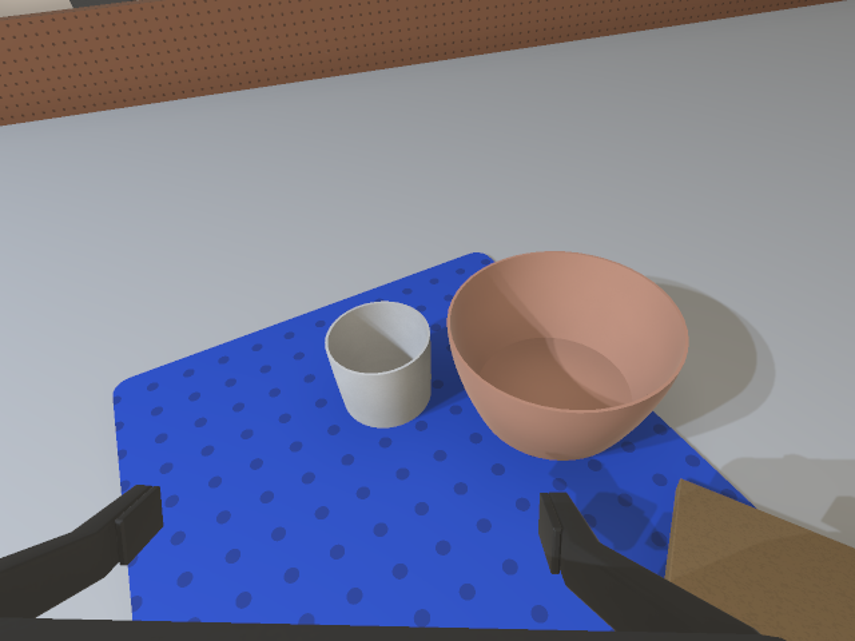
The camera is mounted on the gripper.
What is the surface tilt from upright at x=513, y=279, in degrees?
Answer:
10
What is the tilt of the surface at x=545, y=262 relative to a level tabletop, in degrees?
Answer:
85
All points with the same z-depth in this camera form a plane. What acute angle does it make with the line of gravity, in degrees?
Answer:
43
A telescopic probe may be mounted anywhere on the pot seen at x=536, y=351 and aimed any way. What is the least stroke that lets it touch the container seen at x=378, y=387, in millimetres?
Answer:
10
